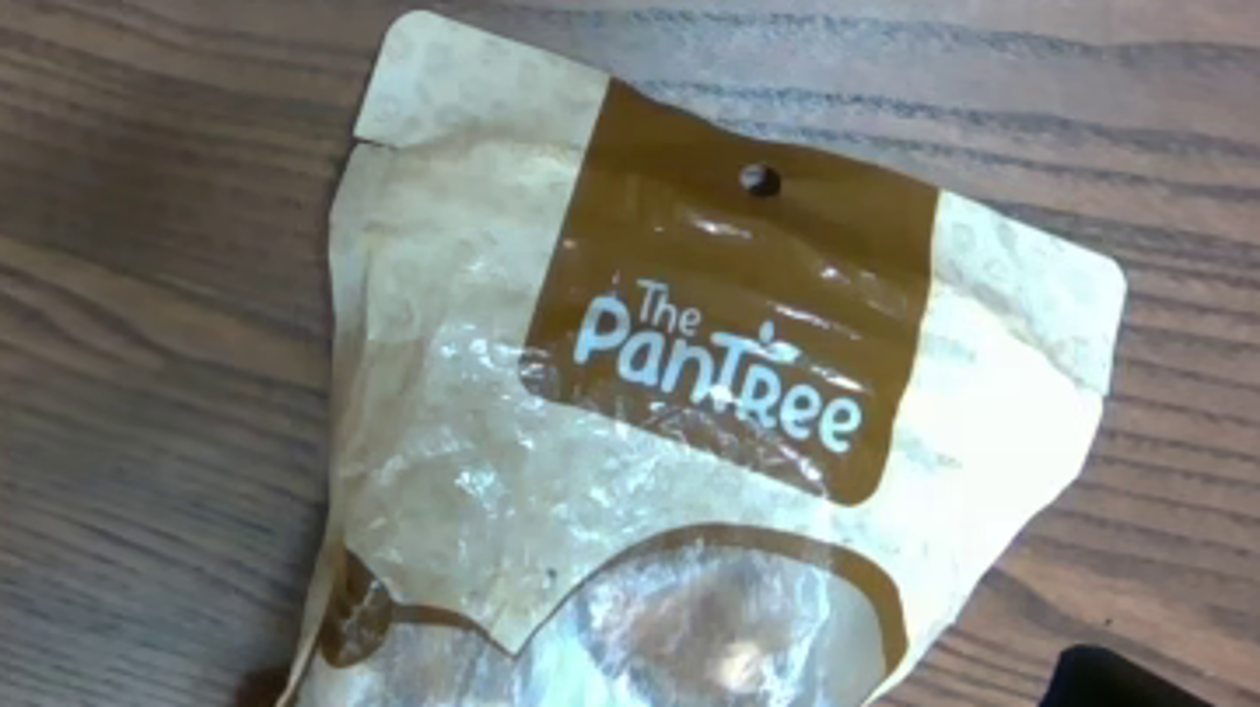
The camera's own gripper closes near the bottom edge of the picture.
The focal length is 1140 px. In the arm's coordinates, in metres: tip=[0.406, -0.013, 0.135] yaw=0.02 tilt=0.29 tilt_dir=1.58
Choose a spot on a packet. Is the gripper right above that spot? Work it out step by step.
Packet: pixel (726, 365)
Going straight down, the gripper lands at: (458, 380)
Offset right in the image ≈ 0.048 m
Offset up in the image ≈ 0.004 m
Image right, in the arm's axes = (cos(yaw), sin(yaw)) = (cos(0.02), sin(0.02)) = (1.000, 0.020)
Image up, in the arm's axes = (-sin(yaw), cos(yaw)) = (-0.020, 1.000)
Move = offset right · image right + offset up · image up = 0.048 · (1.000, 0.020) + 0.004 · (-0.020, 1.000) = (0.048, 0.005) m
New position = tip + move = (0.406, -0.013) + (0.048, 0.005) = (0.454, -0.008) m
Length of the move = √(0.048² + 0.005²) = 0.048 m
Lined up (within 0.02 m)? 0.048 ≥ 0.02, so no
